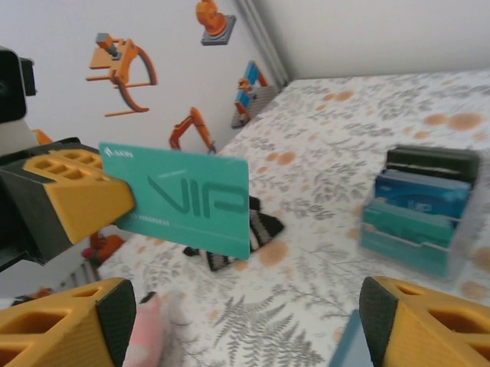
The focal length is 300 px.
Input: The teal VIP credit card at column 180, row 199 is the target. Does the striped black-and-white sock at column 266, row 227 need to go farther from the camera or closer to it to reach it? Answer with one word.
Output: closer
Input: In the camera image, which side of the gripper is the striped black-and-white sock at column 266, row 227 on: left or right?
Output: right
Input: To bring the striped black-and-white sock at column 266, row 227 to the teal VIP credit card at column 180, row 199, is the motion to the right or to the left in the image?
Output: left
